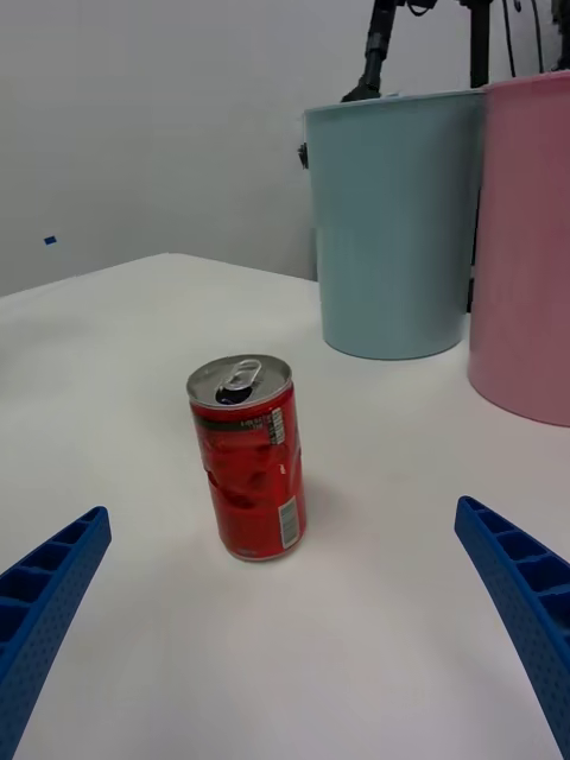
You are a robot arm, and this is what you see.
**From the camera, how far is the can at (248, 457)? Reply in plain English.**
About 22 centimetres.

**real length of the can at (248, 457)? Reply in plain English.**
Estimated 11 centimetres.

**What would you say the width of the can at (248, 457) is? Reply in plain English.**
About 5 centimetres across.

